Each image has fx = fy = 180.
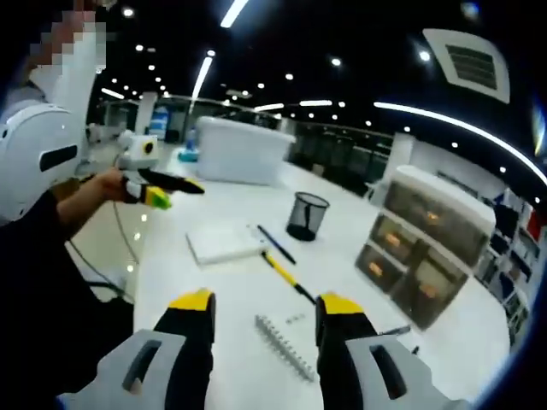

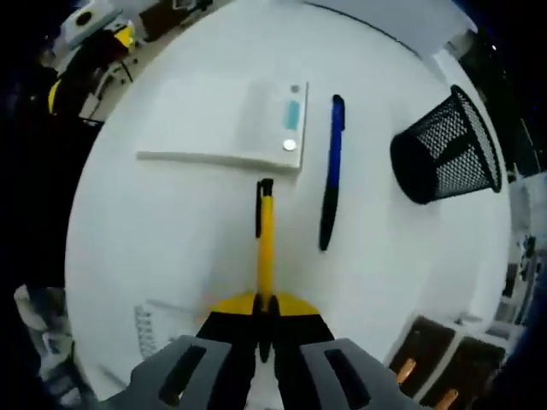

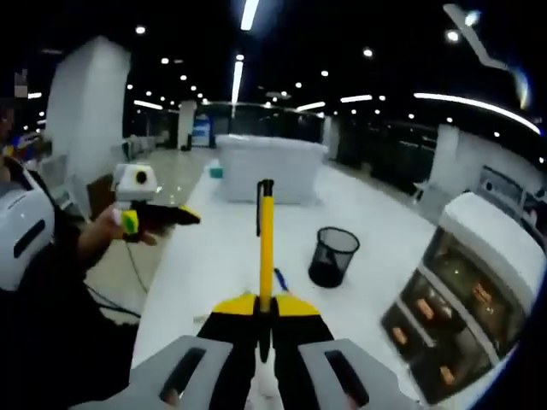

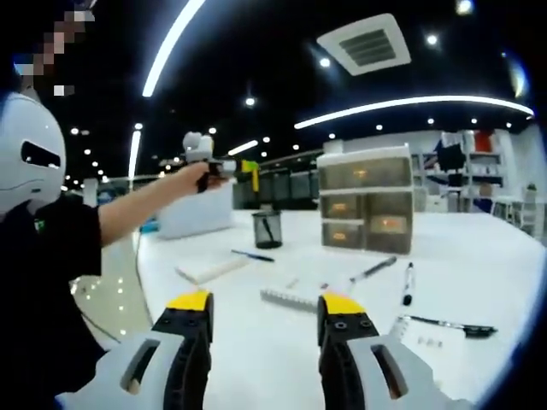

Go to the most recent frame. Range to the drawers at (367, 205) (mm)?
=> The drawers at (367, 205) sits about 348 millimeters away.
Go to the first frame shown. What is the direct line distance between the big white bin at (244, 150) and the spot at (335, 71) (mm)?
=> The distance is about 3491 millimeters.
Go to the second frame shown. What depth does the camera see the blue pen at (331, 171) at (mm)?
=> I'd estimate 132 millimeters.
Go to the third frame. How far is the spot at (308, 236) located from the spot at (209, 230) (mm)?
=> That's roughly 284 millimeters.
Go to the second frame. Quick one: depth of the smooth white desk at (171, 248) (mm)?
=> The smooth white desk at (171, 248) sits about 124 millimeters away.
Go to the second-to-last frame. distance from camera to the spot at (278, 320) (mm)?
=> Approximately 82 millimeters.
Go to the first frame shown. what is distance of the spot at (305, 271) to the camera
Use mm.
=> The camera is 319 millimeters from the spot at (305, 271).
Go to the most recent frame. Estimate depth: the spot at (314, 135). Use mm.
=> The camera is 5052 millimeters from the spot at (314, 135).
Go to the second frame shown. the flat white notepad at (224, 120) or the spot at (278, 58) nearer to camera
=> It looks like the flat white notepad at (224, 120) is nearer.
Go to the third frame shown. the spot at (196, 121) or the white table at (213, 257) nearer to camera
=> The white table at (213, 257), by the look of it.
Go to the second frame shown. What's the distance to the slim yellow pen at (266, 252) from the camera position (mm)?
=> Around 117 millimeters.
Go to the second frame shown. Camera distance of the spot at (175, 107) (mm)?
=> Its depth is about 122 millimeters.
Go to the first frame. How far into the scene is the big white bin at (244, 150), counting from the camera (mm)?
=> It's about 676 millimeters away.
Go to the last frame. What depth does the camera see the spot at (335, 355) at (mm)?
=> Roughly 51 millimeters.
